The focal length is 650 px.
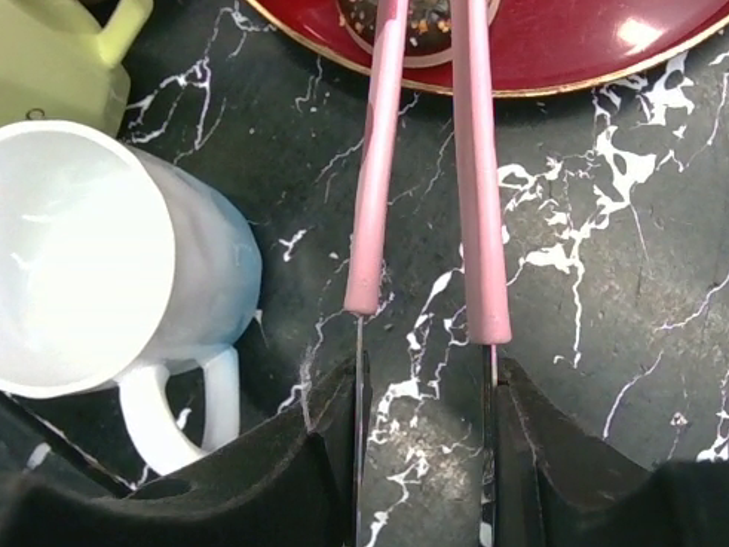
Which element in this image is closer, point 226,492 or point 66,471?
point 226,492

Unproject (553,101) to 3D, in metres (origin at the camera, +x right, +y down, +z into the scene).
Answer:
(0.082, -0.074, 0.273)

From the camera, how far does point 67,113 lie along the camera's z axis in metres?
0.27

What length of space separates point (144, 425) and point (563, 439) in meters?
0.16

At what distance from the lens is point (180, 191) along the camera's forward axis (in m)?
0.23

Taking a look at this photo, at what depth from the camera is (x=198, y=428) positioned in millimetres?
298

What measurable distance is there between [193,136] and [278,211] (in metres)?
0.05

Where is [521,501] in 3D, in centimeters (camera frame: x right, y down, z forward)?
(2.2, 3.2, 8.6)

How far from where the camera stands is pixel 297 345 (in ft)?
0.95

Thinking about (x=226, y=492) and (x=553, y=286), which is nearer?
(x=226, y=492)

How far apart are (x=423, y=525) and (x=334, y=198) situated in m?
0.15

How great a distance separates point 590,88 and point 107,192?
0.582 feet

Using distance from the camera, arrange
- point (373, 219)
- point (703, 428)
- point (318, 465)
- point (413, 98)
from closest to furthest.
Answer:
point (318, 465)
point (373, 219)
point (703, 428)
point (413, 98)

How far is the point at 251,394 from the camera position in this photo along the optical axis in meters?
0.29

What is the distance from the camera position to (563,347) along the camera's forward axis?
0.869 feet

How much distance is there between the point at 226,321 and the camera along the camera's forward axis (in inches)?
10.34

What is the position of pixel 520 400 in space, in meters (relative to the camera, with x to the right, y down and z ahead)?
(0.027, 0.022, 0.109)

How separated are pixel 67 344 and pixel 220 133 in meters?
0.13

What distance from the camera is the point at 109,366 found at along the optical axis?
0.695 ft

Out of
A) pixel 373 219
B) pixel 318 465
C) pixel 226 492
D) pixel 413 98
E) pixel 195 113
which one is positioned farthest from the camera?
pixel 195 113

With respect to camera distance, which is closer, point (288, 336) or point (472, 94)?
point (472, 94)

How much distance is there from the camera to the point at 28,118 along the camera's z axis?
25.3 centimetres

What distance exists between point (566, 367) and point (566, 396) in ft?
0.04
